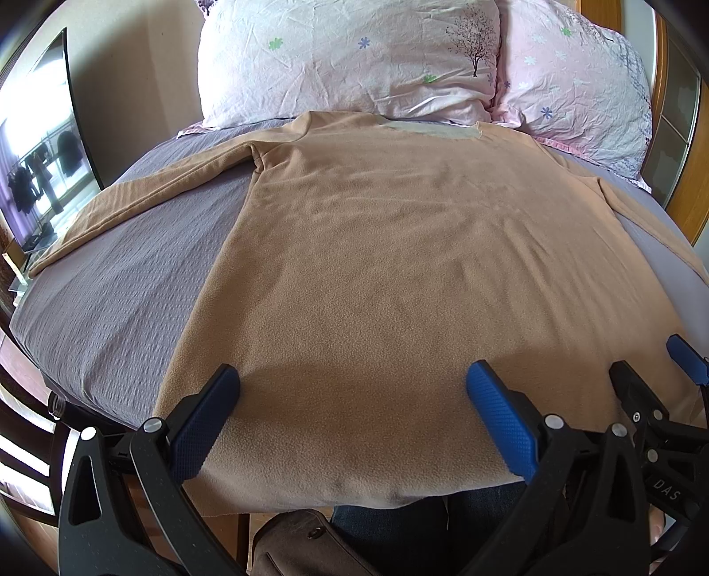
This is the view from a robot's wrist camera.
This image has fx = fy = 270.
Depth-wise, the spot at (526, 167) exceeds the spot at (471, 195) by 0.05 meters.
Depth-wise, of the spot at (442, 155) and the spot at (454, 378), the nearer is the spot at (454, 378).
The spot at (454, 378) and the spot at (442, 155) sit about 0.25 meters from each other.
